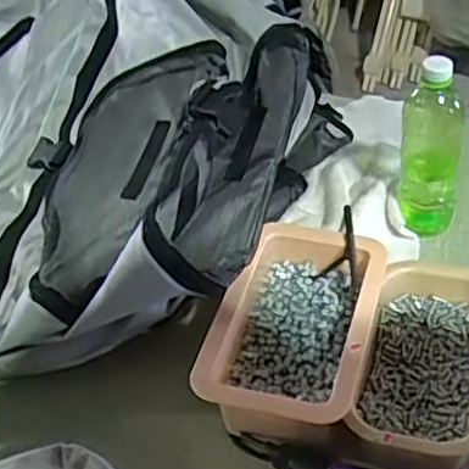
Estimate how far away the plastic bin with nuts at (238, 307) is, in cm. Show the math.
Endpoints: (319, 228), (256, 436)
Physical size ≈ 20.5 cm
Apparent size = √((319 - 256)² + (436 - 228)²) = 217 px
Focal length ≈ 710 px
Distance from the camera = focal length × physical size / apparent size = 710 × 20.5 / 217 = 67.1 cm
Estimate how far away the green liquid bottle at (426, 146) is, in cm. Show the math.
Endpoints: (437, 54), (425, 237)
Physical size ≈ 19.9 cm
Apparent size = √((437 - 425)² + (237 - 54)²) = 183 px
Distance from the camera = focal length × physical size / apparent size = 710 × 19.9 / 183 = 77.2 cm
